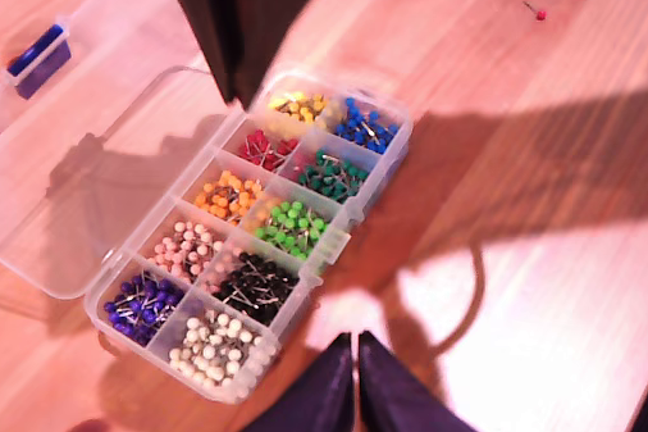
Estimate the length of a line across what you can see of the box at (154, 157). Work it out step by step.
Actual size ~ 12.4 cm
Edges: (21, 73), (325, 266)
Size in the image = sqrt((325 - 21)**2 + (266 - 73)**2) = 360 px
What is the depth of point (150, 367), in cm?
20.0
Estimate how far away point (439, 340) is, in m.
0.194
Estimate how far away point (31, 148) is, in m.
0.253
